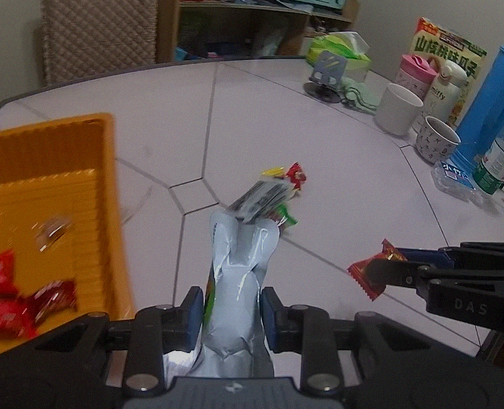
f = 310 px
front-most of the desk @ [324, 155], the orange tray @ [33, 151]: orange tray
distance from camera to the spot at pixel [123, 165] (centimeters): 37.1
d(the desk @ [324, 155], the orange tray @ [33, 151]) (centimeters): 41.3
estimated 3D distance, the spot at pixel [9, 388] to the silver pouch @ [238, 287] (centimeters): 11.5
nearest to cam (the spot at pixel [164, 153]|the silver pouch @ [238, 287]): silver pouch @ [238, 287]
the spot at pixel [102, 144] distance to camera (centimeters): 31.4
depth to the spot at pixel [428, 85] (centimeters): 57.3
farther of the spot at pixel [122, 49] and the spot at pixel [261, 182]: spot at pixel [122, 49]
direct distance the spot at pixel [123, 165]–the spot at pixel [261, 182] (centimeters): 17.6
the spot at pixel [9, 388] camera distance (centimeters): 4.2
